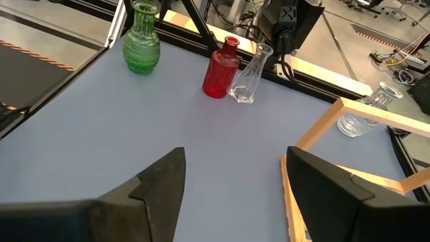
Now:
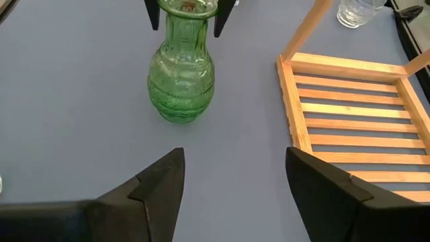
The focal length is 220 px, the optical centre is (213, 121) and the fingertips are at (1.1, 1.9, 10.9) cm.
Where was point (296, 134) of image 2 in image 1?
[294, 238]
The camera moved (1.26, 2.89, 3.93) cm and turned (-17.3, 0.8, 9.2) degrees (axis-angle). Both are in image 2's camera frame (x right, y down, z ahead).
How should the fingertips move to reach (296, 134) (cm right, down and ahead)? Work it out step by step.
In image 1: (294, 238)
Lens distortion: small, but there's too little parallax to triangulate reliably
Depth by eye: about 30.0 cm
Right of the camera = (x - centre x) * depth / focal length = (296 - 213) * 30.0 / 220 = 11.3 cm
Down from the camera = (y - centre y) * depth / focal length = (134 - 121) * 30.0 / 220 = 1.8 cm
From the fingertips = (right, down, depth) - fingertips = (11.3, 1.8, 30.0) - (1.1, 1.9, 10.9) = (10.2, -0.1, 19.1) cm
Is that point where the fingertips would close? no
